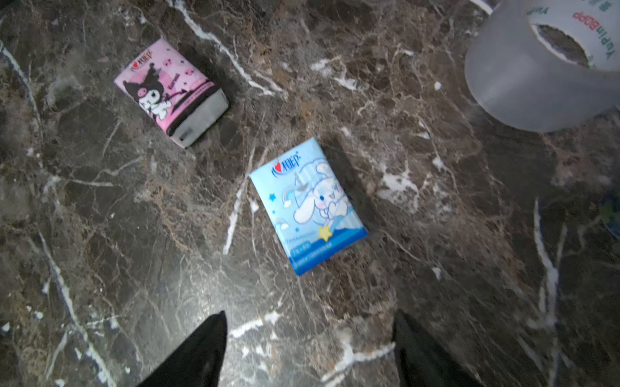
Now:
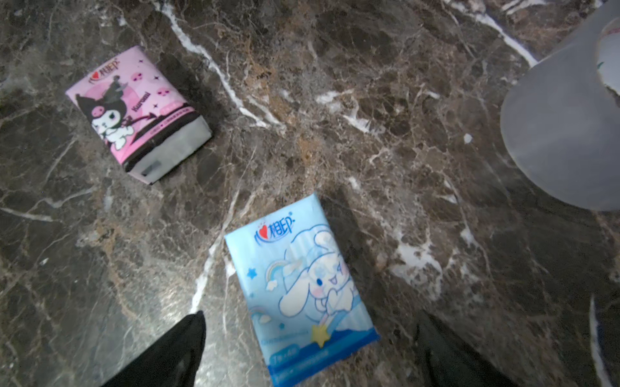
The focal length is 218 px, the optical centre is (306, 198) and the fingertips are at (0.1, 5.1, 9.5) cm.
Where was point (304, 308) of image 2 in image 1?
[312, 216]
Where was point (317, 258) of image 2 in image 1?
[319, 181]
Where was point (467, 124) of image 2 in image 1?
[437, 73]
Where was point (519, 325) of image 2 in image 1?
[479, 225]
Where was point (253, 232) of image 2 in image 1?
[270, 168]
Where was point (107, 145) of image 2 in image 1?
[153, 117]
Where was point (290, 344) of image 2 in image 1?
[304, 241]
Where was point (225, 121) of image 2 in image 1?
[238, 93]
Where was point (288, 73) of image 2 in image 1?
[286, 48]
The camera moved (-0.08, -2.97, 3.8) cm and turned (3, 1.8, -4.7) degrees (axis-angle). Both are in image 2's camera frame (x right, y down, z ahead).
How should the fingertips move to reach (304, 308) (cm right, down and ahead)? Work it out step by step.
Same point in image 1: (312, 216)
Lens distortion: small
With the camera's turn undone = (312, 216) rotated by (-3, -1.8, 4.7) degrees = (303, 228)
Parallax in y = 228 - 308 = -80 px
Pixels from centre = 228 - 198 = 30 px
Depth = (focal length * move down - pixels from centre * move ahead) / parallax = (218 * (-2.97) - 30 * 3.8) / (-80) = (-647.46 - 114) / (-80) = -761.46 / (-80) = 9.5 cm
Right of the camera: about -0.1 cm
Down from the camera: about 4.5 cm
Offset = (right, down, depth) - fingertips = (-0.1, 4.5, 9.5) - (0.1, 5.1, 9.5) = (-0.2, -0.6, 0.0) cm
Between the fingers? yes
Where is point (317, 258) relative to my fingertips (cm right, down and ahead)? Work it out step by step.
Same point in image 1: (319, 181)
Lens distortion: small, but non-square pixels can throw off triangulation
Depth: about 10.7 cm
Right of the camera: about 0.5 cm
Down from the camera: about 2.7 cm
Offset = (right, down, depth) - fingertips = (0.5, 2.7, 10.7) - (0.1, 5.1, 9.5) = (0.4, -2.4, 1.2) cm
Between the fingers? no
